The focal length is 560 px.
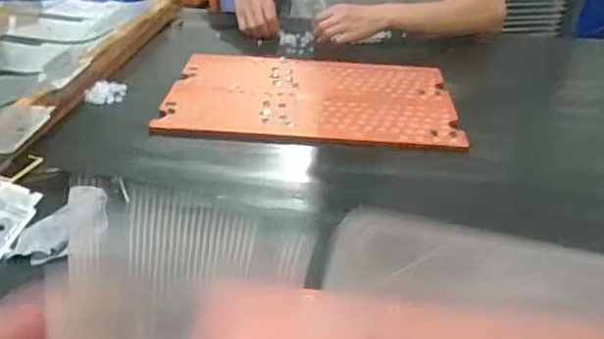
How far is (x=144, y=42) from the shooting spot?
1.019m

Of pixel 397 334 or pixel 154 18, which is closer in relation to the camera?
pixel 397 334

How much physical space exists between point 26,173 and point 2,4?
2.593 feet

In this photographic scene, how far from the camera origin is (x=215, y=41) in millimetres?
1071

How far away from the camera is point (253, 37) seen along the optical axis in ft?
3.541

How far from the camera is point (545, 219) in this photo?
96.96 inches

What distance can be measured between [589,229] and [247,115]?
6.354 feet

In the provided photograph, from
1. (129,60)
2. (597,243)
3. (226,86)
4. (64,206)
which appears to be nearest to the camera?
(64,206)

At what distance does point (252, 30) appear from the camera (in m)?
1.072

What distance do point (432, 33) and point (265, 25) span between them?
0.340 metres

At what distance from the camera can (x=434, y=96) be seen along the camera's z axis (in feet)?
2.880

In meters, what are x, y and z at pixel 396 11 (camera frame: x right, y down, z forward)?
(0.173, -0.290, 1.029)

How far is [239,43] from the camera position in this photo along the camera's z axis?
1.071 m

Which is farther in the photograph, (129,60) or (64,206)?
(129,60)

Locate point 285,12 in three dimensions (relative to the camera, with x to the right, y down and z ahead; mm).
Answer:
(-37, -363, 1296)

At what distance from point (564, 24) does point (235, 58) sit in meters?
1.711

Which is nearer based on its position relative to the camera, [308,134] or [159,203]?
[159,203]

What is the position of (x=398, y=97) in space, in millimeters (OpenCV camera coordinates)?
(149, -111, 868)

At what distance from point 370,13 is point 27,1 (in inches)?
32.78

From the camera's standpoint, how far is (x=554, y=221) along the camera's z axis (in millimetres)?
2425

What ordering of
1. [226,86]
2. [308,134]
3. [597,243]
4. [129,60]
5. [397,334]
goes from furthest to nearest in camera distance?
[597,243] → [129,60] → [226,86] → [308,134] → [397,334]

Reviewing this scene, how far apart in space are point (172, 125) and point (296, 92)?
20.5 cm

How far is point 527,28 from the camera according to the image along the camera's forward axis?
2.220 metres
